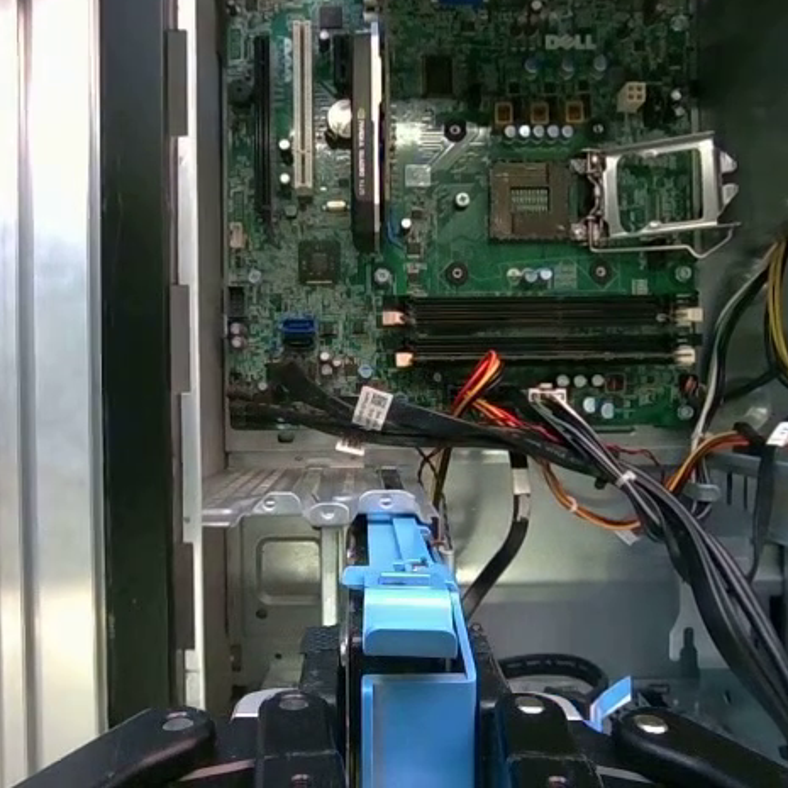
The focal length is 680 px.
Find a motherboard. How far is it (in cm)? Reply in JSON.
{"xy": [473, 170], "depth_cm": 34.9}
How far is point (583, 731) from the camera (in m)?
0.110
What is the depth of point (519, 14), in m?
0.347
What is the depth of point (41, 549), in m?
0.367
